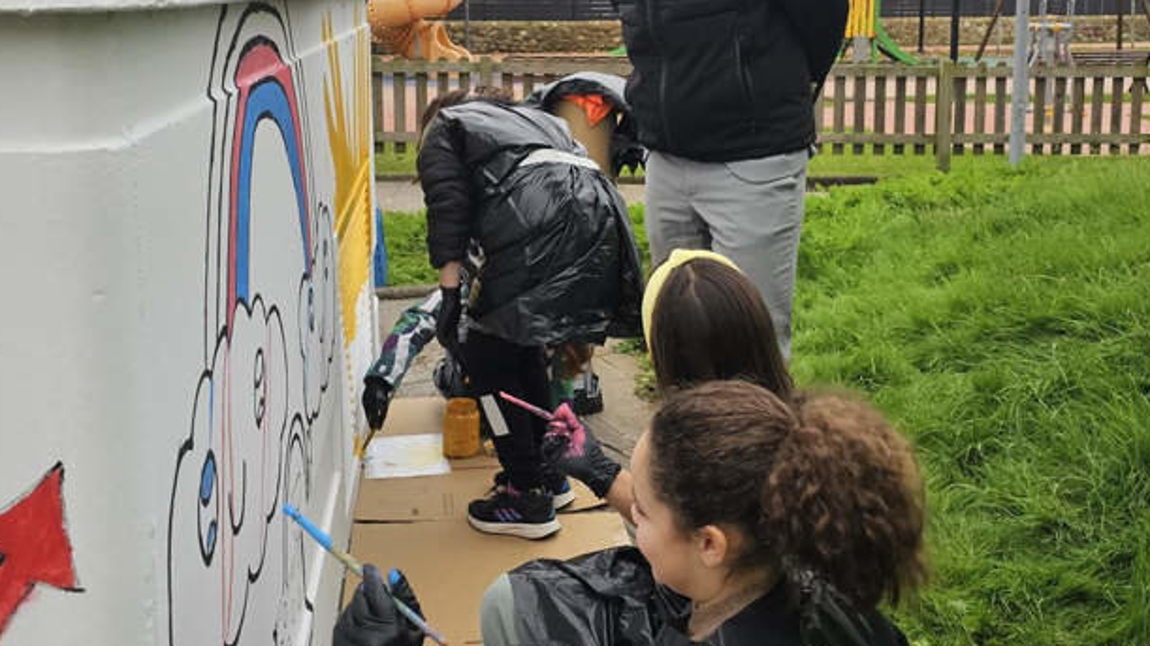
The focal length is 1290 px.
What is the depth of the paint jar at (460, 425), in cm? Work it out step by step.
Endpoints: (459, 397), (463, 460)
Real size ≈ 20.4 cm
Apparent size = √((463 - 459)² + (460 - 397)²) = 63 px
Depth = focal length × real size / apparent size = 1290 × 20.4 / 63 = 417.7 cm
